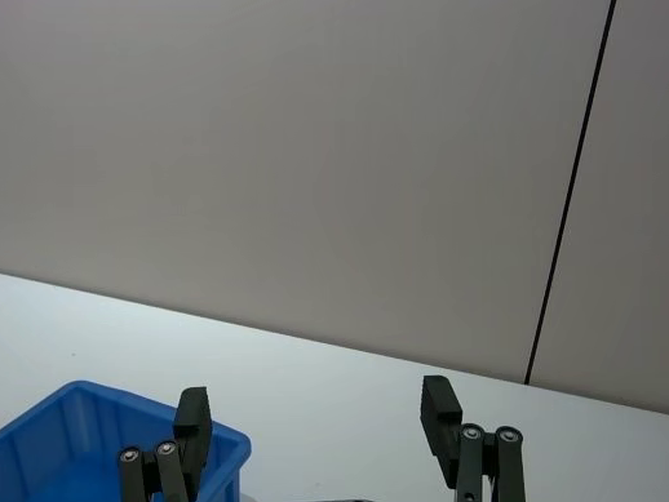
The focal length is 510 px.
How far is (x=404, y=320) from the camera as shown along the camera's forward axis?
1.946ft

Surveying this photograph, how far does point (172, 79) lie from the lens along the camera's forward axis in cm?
58.2

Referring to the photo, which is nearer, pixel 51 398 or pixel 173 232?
pixel 51 398

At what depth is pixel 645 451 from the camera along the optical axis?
483 mm

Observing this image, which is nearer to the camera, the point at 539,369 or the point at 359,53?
the point at 359,53

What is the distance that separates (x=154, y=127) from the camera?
60.8cm

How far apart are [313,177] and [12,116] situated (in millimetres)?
436

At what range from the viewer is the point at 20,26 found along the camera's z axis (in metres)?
0.62

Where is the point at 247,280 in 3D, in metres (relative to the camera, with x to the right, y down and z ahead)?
(-0.111, 0.038, 0.638)

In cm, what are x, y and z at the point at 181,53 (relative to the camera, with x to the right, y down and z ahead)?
(-17.3, -22.3, 56.9)

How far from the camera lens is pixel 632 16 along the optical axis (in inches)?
17.41

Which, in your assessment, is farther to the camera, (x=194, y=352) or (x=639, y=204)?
(x=194, y=352)

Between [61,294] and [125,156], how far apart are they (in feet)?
0.76

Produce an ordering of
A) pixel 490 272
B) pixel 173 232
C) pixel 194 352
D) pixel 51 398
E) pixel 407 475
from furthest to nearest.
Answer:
1. pixel 173 232
2. pixel 194 352
3. pixel 490 272
4. pixel 407 475
5. pixel 51 398

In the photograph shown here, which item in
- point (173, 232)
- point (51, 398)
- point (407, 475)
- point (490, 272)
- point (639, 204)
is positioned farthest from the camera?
point (173, 232)

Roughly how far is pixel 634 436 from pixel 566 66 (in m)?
0.35

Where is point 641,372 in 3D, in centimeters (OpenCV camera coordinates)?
(31.2, 12.4, 53.2)

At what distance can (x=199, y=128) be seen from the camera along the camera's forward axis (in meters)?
0.59

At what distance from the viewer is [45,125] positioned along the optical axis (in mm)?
653

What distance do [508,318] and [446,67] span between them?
0.875 feet

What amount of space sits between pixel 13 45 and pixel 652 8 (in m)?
0.70

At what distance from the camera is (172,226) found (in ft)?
2.12

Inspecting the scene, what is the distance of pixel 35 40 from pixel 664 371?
80.8 cm
